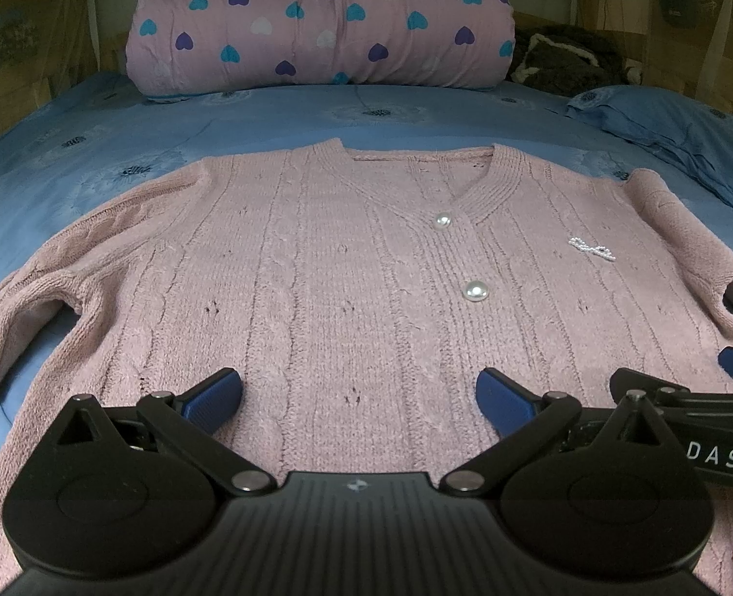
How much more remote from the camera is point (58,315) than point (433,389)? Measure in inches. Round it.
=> 1 inch
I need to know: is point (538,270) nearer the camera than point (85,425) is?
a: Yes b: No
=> b
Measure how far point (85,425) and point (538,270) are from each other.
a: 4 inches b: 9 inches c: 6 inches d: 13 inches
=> b
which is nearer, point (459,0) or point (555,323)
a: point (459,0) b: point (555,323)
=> b
